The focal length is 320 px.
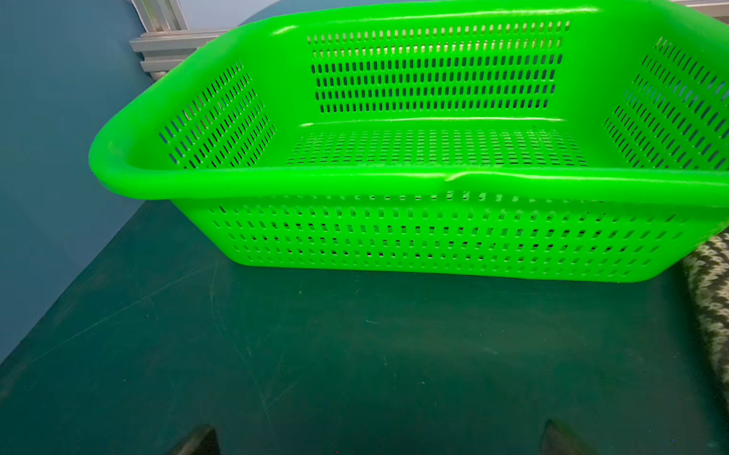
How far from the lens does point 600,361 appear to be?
6.29 inches

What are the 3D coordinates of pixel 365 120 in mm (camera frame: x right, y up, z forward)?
(2, 104, 341)

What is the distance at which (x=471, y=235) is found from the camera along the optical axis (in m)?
0.163

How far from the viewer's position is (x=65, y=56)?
0.293m

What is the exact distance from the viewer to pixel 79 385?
7.39 inches

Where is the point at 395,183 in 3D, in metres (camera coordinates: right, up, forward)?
(0.013, 0.017, 0.135)

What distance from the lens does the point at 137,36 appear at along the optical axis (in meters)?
0.362

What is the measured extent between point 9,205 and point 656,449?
16.34 inches

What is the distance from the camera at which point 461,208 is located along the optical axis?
0.148 meters

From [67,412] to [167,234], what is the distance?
0.125 metres

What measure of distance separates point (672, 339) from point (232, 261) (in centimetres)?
27.2

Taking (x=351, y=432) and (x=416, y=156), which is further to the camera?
(x=416, y=156)

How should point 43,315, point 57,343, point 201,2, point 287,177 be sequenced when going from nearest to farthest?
point 287,177 → point 57,343 → point 43,315 → point 201,2

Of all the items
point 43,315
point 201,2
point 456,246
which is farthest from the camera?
point 201,2

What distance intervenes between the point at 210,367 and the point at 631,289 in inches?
9.86

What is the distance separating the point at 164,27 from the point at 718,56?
0.473m

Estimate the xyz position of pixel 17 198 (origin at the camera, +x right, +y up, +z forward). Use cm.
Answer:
(-25.5, 2.0, 25.1)

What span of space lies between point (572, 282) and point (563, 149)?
13.7cm

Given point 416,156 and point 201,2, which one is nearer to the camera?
point 416,156

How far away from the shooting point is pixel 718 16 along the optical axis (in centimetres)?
27.6

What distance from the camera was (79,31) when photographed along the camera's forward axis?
305 mm

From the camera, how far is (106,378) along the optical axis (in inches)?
7.42
